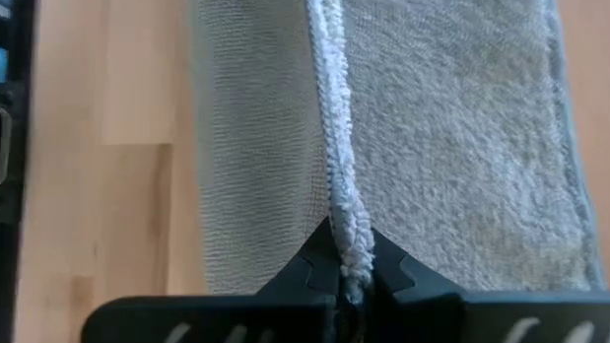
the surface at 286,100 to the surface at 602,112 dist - 12 cm
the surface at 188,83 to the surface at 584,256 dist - 18 cm
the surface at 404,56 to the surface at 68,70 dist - 18 cm
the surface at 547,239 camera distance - 12 cm
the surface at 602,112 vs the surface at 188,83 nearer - The surface at 602,112
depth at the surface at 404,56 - 13 cm
